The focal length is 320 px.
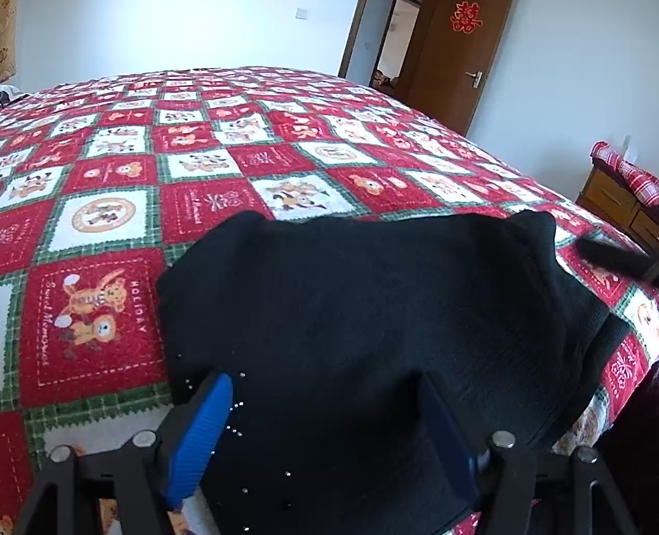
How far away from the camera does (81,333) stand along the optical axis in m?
0.120

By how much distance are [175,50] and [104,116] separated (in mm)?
1851

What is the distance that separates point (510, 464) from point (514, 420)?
2.91 inches

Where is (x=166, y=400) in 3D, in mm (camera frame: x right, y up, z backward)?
(-71, -57, -115)

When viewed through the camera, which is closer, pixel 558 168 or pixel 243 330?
pixel 243 330

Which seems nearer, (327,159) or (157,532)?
(157,532)

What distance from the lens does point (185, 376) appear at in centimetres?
10.7

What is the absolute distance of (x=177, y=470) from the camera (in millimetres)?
58

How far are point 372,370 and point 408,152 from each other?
0.457 m

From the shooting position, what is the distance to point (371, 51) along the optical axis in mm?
3705

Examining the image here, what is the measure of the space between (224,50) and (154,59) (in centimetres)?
49.8

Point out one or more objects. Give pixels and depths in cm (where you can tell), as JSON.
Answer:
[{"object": "brown door", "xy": [462, 49], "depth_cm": 205.5}, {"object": "wooden dresser", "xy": [632, 210]}, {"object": "black pants", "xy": [374, 334], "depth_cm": 12.1}]

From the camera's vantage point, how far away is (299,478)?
8.9cm

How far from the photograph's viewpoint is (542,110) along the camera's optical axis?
67.31 inches

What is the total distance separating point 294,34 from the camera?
6.318 ft

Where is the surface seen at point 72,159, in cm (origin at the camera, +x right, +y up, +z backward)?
(-28.8, 13.0, -25.5)

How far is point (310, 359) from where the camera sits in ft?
0.374
